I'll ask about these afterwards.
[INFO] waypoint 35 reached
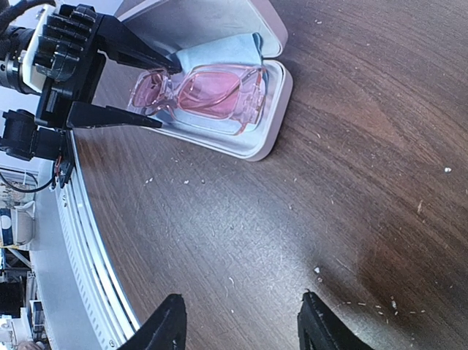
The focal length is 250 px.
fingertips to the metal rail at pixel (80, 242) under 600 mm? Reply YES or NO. YES
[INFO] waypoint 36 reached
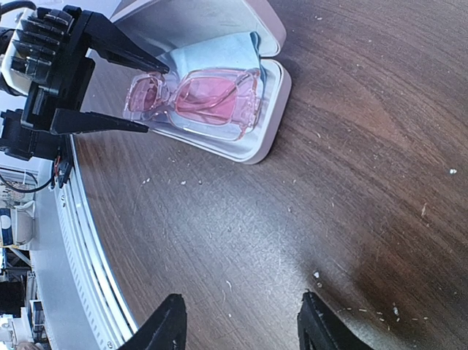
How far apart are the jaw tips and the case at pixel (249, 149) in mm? 90 mm
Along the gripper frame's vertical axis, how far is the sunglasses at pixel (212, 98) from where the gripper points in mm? up: 67 mm
